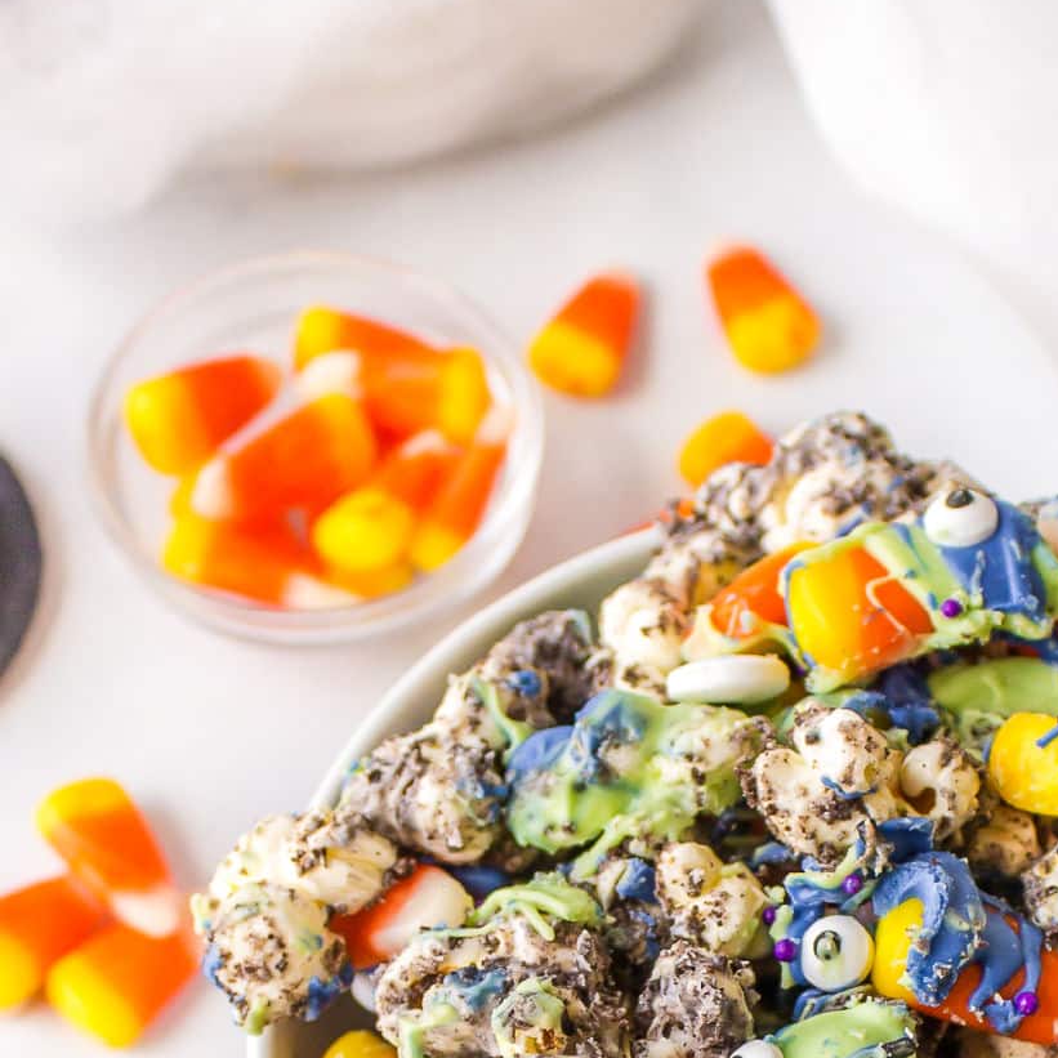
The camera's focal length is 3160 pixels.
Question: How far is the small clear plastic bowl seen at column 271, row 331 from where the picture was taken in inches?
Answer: 20.9

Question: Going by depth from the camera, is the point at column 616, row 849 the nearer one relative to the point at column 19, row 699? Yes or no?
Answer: yes

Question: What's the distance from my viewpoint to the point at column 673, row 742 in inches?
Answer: 15.9

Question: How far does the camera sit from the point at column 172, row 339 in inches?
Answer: 20.7

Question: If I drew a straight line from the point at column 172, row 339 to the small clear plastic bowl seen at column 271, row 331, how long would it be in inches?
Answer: 0.7

